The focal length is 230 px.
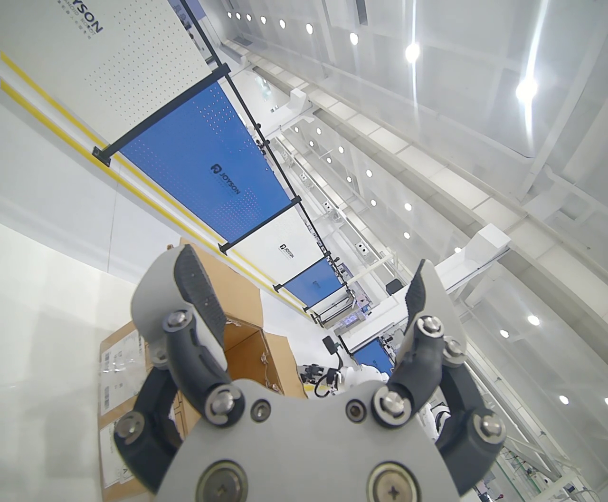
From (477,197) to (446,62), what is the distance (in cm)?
238.9

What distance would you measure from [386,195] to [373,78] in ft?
9.60

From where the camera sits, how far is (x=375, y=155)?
623.8 cm

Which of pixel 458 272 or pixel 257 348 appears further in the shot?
pixel 458 272

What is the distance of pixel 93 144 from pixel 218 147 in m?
0.92

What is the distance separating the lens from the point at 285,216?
2.91m

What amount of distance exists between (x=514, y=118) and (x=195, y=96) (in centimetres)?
427.5

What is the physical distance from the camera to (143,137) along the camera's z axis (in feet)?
5.63

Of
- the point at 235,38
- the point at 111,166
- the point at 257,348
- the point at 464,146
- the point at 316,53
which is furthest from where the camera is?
the point at 235,38

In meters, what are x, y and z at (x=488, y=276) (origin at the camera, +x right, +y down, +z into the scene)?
(3.996, 0.572, 4.907)

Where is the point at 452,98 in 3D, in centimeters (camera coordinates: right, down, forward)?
(252.4, -269.1, 380.1)

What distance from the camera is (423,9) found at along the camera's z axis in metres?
3.20

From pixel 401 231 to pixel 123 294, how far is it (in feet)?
24.44

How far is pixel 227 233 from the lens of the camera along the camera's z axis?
8.962 ft

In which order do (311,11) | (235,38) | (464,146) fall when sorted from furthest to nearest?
(235,38), (311,11), (464,146)

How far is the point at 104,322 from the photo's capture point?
0.40 m

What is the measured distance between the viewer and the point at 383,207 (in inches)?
284.98

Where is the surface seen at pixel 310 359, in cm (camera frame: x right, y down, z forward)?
(2.8, 169.5, 352.2)

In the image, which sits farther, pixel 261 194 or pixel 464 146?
pixel 464 146

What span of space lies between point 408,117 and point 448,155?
4.003ft

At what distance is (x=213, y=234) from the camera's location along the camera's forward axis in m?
2.70

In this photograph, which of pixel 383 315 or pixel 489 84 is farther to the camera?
pixel 383 315

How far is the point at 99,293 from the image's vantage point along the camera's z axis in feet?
1.39
